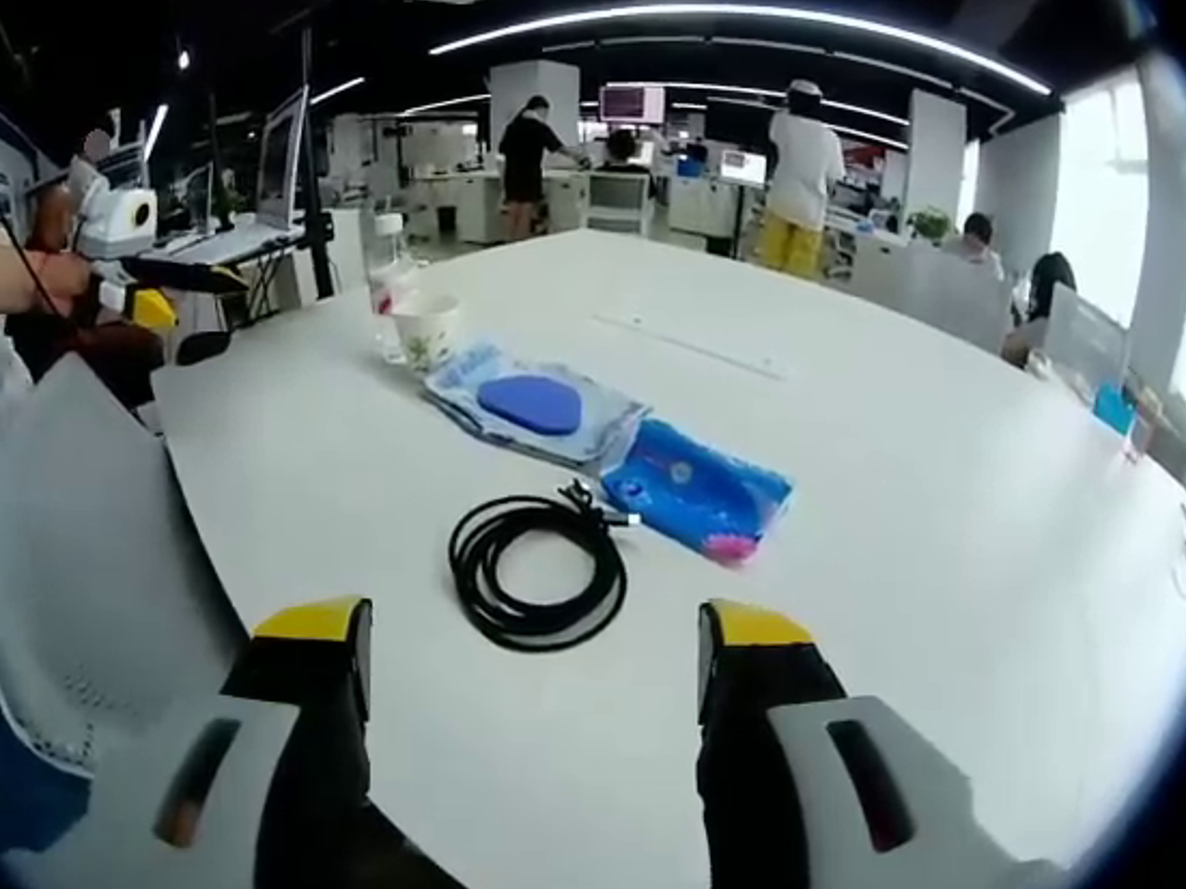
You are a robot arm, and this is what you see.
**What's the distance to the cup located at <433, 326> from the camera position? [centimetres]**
That's 45.7 centimetres.

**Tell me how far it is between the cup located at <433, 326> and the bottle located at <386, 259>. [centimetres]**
They're about 10.3 centimetres apart.

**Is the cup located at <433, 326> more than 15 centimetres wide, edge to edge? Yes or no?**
no

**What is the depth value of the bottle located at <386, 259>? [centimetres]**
Somewhere near 47.1 centimetres.

